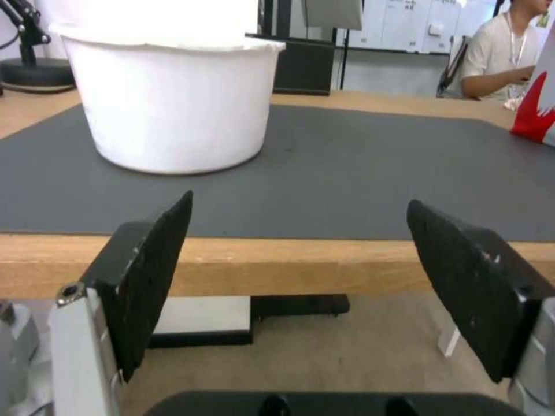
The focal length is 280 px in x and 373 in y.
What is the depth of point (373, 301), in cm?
133.3
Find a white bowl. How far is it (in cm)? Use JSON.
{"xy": [174, 104], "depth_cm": 24.4}
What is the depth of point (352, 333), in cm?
117.7
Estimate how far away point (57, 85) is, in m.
0.552
